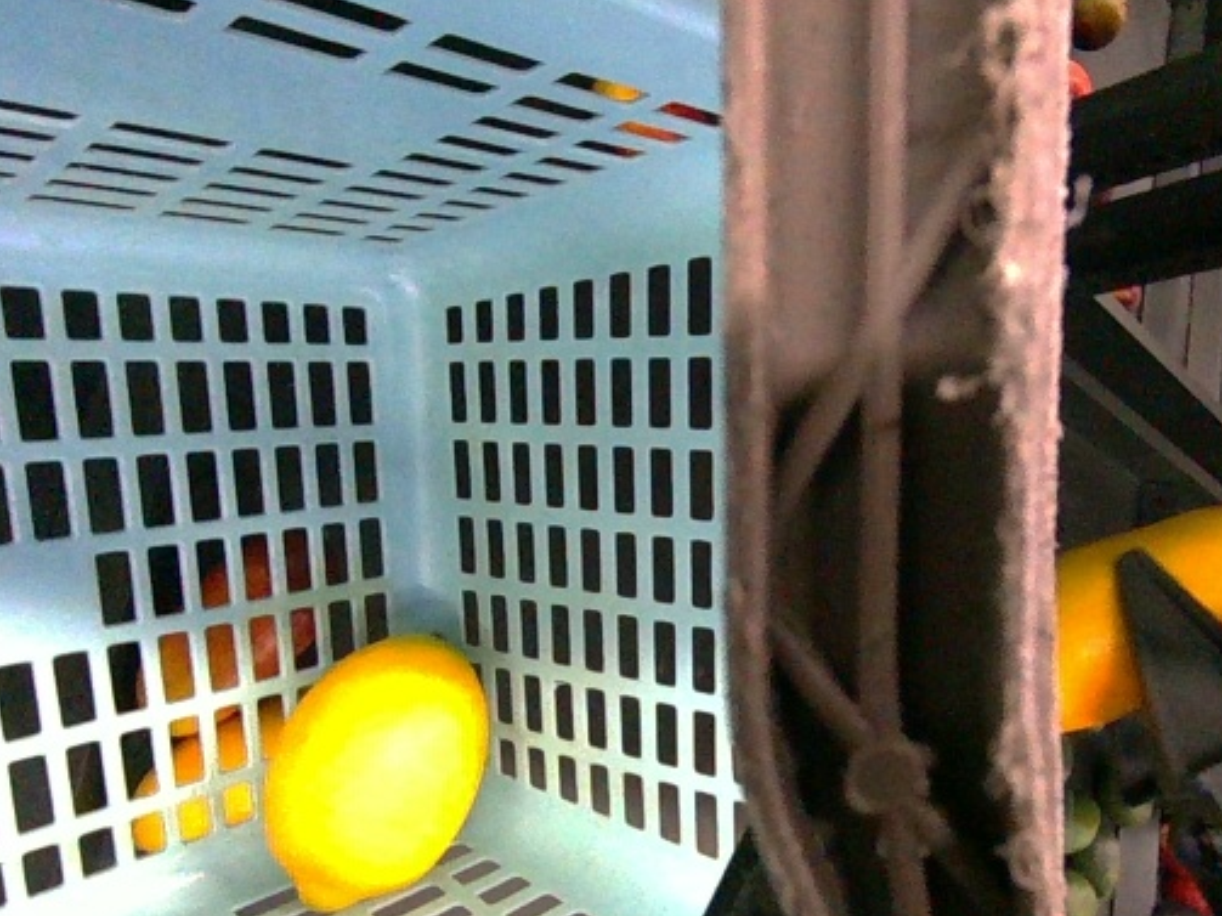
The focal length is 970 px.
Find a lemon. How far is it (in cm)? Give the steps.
Position in the image: (377, 764)
Endpoints: (294, 882), (463, 657)
Apparent span = √((463 - 294)² + (882 - 657)²) = 281 px
Actual span ≈ 8.5 cm
Distance from the camera = focal length × actual span / apparent span = 970 × 8.5 / 281 = 29.3 cm
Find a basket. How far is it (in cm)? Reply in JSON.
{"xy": [559, 460], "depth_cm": 30.1}
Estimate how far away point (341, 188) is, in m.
0.241
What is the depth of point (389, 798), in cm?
29.7
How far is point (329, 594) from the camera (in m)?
0.324
